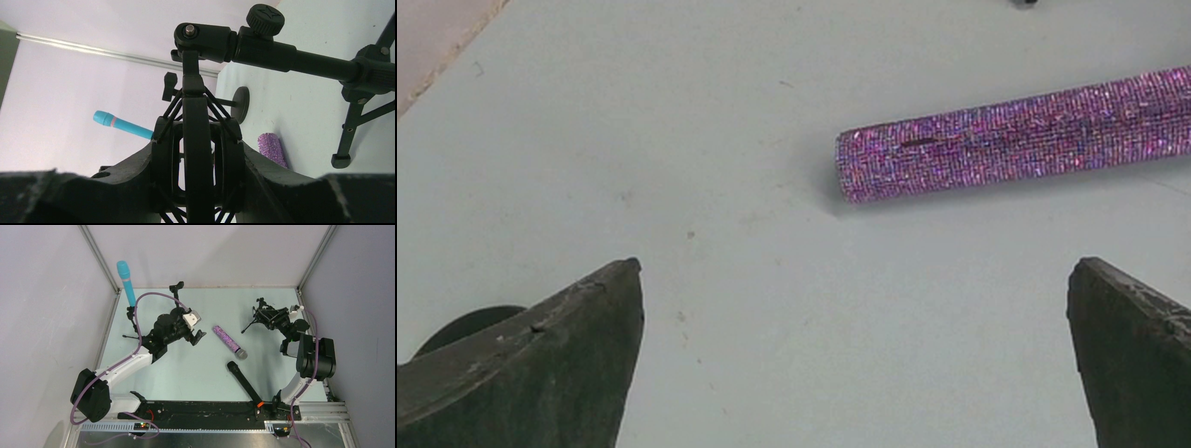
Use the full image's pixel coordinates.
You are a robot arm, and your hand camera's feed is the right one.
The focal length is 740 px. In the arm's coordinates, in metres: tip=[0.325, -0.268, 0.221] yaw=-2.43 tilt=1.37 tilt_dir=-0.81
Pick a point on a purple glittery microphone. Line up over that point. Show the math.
Purple glittery microphone: pixel (1033, 132)
Going straight down, the gripper lands at: (973, 443)
Error right in the image ≈ 0.043 m
Error up in the image ≈ 0.133 m
Image right, in the arm's axes = (cos(yaw), sin(yaw)) = (cos(-2.43), sin(-2.43)) = (-0.757, -0.653)
Image up, in the arm's axes = (-sin(yaw), cos(yaw)) = (0.653, -0.757)
Move = error right * image right + error up * image up = 0.043 * (-0.757, -0.653) + 0.133 * (0.653, -0.757) = (0.054, -0.129) m
Target = tip + move = (0.325, -0.268) + (0.054, -0.129) = (0.379, -0.397) m
Length of the move = sqrt(0.054^2 + (-0.129)^2) = 0.140 m
Already lined up (within 0.02 m)? 0.140 >= 0.02, so no
